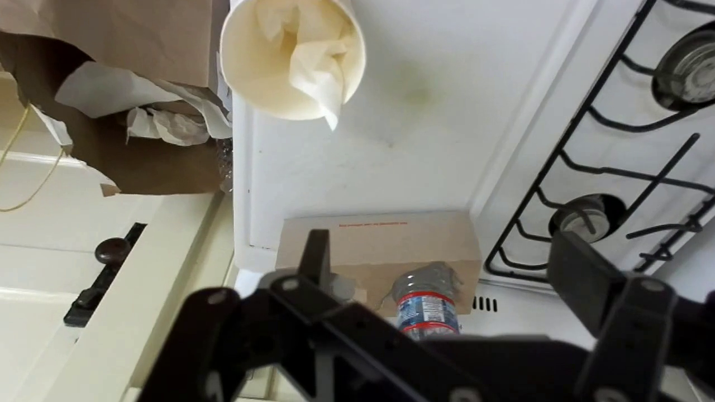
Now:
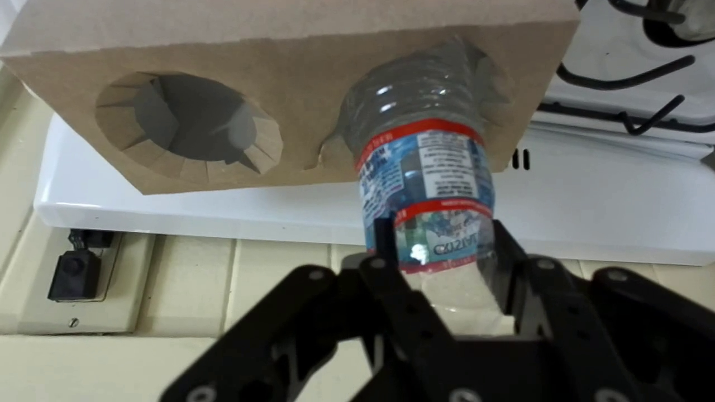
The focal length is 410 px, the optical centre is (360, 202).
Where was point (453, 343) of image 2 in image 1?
on the gripper
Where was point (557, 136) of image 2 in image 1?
[514, 290]
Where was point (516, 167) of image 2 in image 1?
[489, 309]
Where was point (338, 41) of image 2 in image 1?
[394, 265]
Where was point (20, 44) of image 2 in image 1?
[283, 264]
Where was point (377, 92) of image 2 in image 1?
[407, 278]
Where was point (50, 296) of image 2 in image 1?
hidden
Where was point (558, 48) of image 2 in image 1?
[477, 267]
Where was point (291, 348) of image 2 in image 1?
on the gripper
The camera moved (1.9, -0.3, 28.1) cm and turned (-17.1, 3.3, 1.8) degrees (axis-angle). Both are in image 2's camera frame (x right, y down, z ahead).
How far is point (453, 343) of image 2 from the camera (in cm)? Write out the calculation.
Match in image 1: it moves with the camera, so can't triangulate
Estimated depth ≈ 8.5 cm
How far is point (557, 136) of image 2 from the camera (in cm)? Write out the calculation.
Match in image 1: (514, 290)
Lens distortion: small
Corrected for the turn = (514, 290) rotated by (17.1, -3.3, -1.8) degrees = (486, 161)
Disparity in x = 486 - 557 = -71 px
Pixels from centre = 486 - 360 = 126 px
Depth = (focal length × move right - pixels from centre × move ahead) / disparity = (410 × 1.9 - 126 × 28.1) / (-71) = (779 - 3540.6) / (-71) = -2761.6 / (-71) = 38.9 cm
